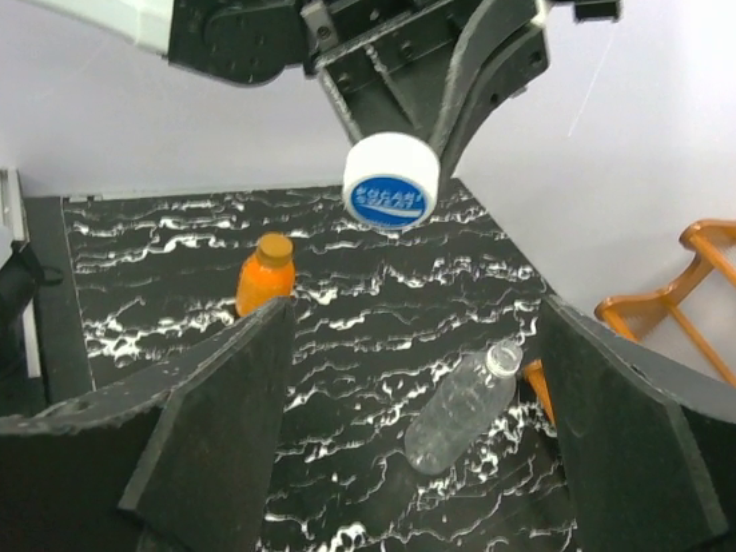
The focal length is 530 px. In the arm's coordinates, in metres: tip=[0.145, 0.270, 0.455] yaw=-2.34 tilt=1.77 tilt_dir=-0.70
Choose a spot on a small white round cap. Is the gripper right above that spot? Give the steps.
Small white round cap: at (390, 187)
Spot straight below the gripper: below the image
Offset right in the image ≈ -0.013 m
Offset up in the image ≈ 0.032 m
Image right, in the arm's axes = (cos(yaw), sin(yaw)) = (cos(-2.34), sin(-2.34)) = (-0.696, -0.718)
Image up, in the arm's axes = (-sin(yaw), cos(yaw)) = (0.718, -0.696)
Move = offset right × image right + offset up × image up = -0.013 × (-0.696, -0.718) + 0.032 × (0.718, -0.696) = (0.032, -0.013) m
Target = tip + move = (0.145, 0.270) + (0.032, -0.013) = (0.177, 0.257) m
Length of the move = √(0.032² + (-0.013)²) = 0.035 m
Lined up (within 0.02 m)? 0.035 ≥ 0.02, so no
